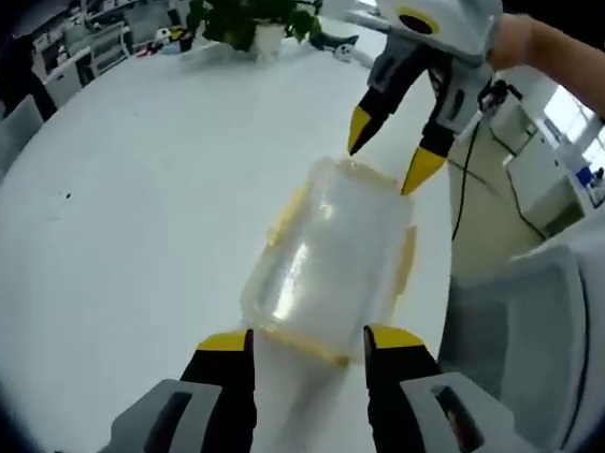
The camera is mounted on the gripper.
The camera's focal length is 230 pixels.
Input: In terms of depth, which comes first from the camera: point (398, 326) or point (314, 64)? Return JSON.
Output: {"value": "point (398, 326)"}
Input: Is it more than 10 cm from the camera to point (159, 232)? Return JSON.
Output: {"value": true}
Input: How far back from the lens is the white counter @ (133, 212), in cm? Return JSON.
Output: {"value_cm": 24.1}
Input: Calculate the distance from point (314, 64) to the white counter @ (133, 212). (Unit: cm) Return JSON.
Output: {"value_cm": 57.4}
Input: Please report how much more distance separates the camera from point (219, 70) than from point (176, 285). (Unit: cm) Return JSON.
Output: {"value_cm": 23.9}
